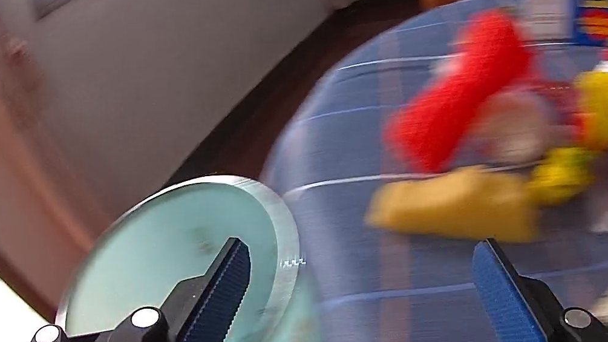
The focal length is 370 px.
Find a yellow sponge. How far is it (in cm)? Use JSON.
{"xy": [472, 203], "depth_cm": 18.3}
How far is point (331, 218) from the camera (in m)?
0.23
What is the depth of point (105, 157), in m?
1.03
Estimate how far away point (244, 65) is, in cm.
171.8
